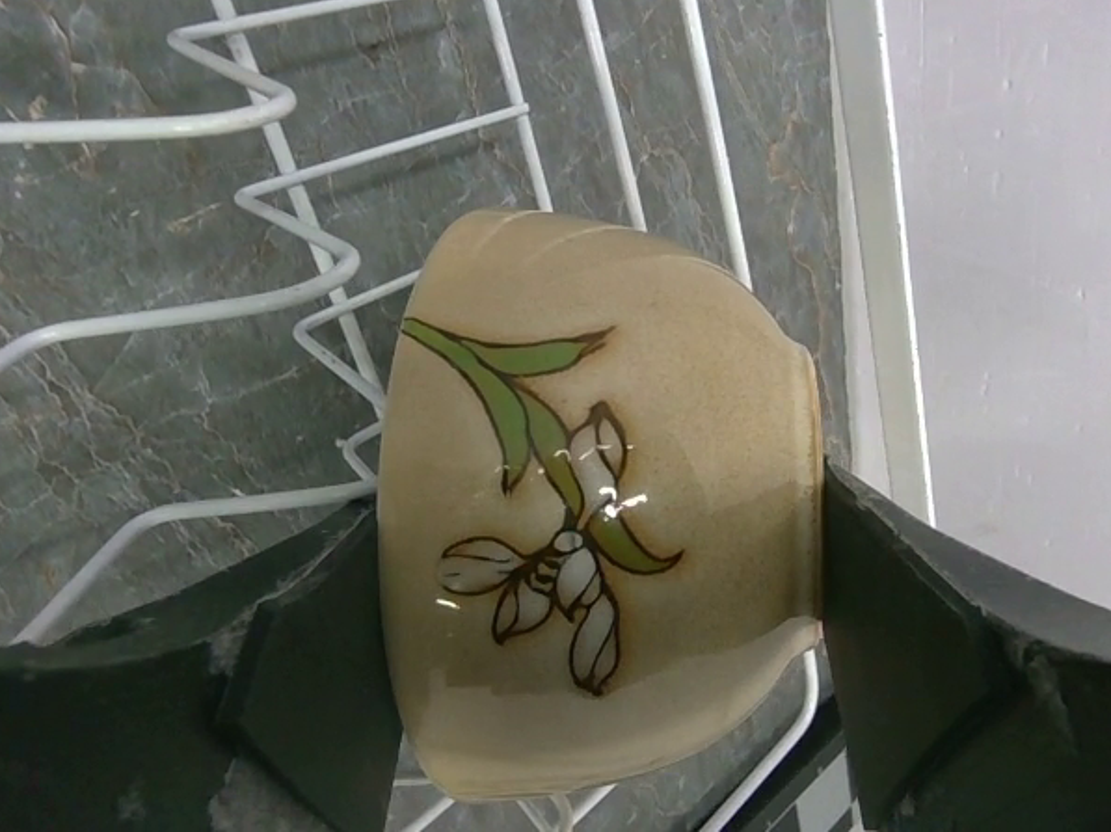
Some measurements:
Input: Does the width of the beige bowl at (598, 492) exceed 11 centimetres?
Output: Nope.
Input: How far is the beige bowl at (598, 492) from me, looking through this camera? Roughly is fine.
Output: 11 centimetres.
